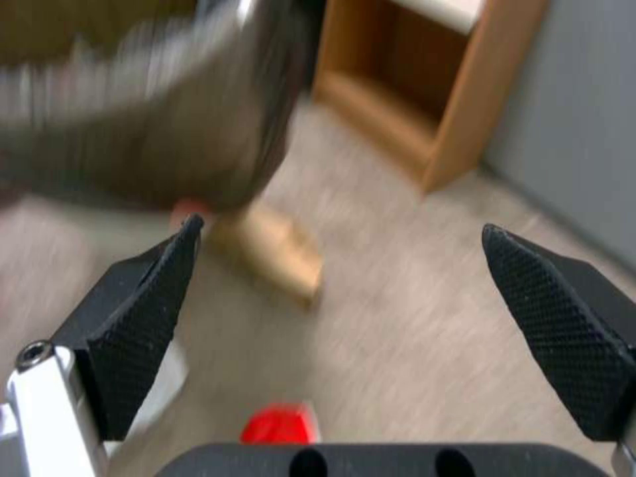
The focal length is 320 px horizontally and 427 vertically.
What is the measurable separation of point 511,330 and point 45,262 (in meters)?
0.615

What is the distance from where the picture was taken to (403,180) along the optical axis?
2.267 feet

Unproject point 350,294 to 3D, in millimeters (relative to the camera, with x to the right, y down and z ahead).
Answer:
(44, 56, 438)

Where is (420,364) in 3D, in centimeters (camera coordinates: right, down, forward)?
(12.3, 11.3, 38.9)

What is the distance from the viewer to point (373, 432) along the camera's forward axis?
32.3cm

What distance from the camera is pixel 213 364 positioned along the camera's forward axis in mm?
339

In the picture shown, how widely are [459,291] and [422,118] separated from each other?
44.7 centimetres

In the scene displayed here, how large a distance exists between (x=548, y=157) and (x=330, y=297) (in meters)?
0.702

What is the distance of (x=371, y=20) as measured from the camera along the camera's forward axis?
91.0 cm

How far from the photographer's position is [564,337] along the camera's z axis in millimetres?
82

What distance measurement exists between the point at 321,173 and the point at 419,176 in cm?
23.1

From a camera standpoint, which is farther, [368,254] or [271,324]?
[368,254]

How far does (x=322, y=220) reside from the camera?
53.3cm

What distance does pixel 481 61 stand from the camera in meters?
0.620

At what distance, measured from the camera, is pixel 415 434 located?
1.090ft

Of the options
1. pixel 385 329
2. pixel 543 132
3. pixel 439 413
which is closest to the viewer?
pixel 439 413

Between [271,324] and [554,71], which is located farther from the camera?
[554,71]

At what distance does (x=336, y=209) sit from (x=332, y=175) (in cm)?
9.1

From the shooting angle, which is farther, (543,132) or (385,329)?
(543,132)

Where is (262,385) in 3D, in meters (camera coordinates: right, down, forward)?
(-0.058, 0.113, 0.333)

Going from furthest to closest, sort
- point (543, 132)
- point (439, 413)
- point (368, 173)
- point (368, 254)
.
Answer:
point (543, 132) → point (368, 173) → point (368, 254) → point (439, 413)

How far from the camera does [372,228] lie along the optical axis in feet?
1.795

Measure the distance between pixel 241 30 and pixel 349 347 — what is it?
290 millimetres
